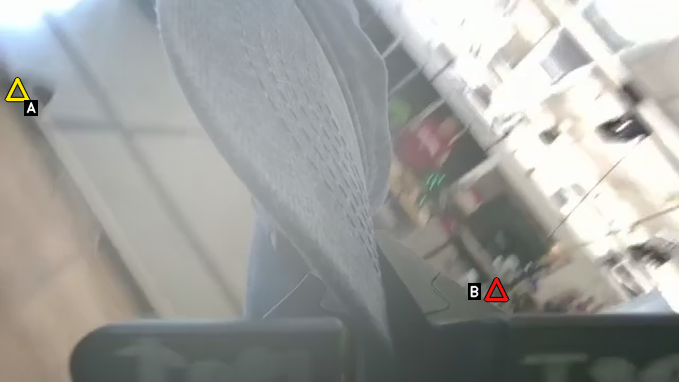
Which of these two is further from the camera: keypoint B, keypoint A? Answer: keypoint B
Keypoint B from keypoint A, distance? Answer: approximately 3.63m
